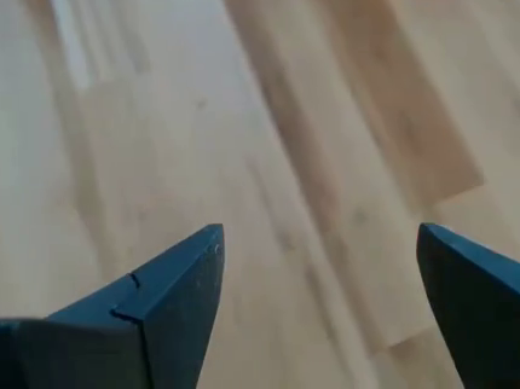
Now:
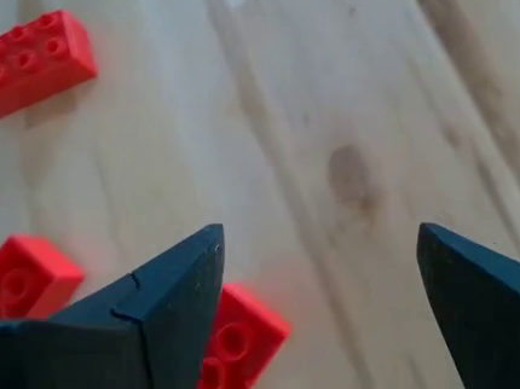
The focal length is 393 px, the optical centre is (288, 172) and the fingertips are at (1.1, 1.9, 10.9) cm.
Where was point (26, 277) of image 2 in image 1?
out of view
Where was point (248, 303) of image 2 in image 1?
out of view
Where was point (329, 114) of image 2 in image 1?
[165, 210]
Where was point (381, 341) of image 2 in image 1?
out of view
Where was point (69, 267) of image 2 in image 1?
out of view
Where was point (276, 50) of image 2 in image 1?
[120, 139]
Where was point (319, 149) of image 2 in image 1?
[152, 247]
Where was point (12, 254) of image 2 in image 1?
out of view
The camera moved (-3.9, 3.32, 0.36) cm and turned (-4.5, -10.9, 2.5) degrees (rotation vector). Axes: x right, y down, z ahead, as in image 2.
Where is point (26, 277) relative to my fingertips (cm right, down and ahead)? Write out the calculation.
Same point in image 1: out of view, so can't triangulate
Depth ~ 16.5 cm
Right of the camera ~ -11.2 cm
Down from the camera ~ 4.5 cm
Offset = (right, down, depth) - fingertips = (-11.2, 4.5, 16.5) - (1.1, 1.9, 10.9) = (-12.3, 2.6, 5.6) cm
Between the fingers? no
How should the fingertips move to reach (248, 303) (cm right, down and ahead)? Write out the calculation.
Same point in image 1: out of view, so can't triangulate
Depth ~ 15.1 cm
Right of the camera = (x - centre x) * depth / focal length = (248 - 288) * 15.1 / 393 = -1.5 cm
Down from the camera = (y - centre y) * depth / focal length = (303 - 172) * 15.1 / 393 = 5.0 cm
Offset = (right, down, depth) - fingertips = (-1.5, 5.0, 15.1) - (1.1, 1.9, 10.9) = (-2.6, 3.1, 4.2) cm
Between the fingers? no
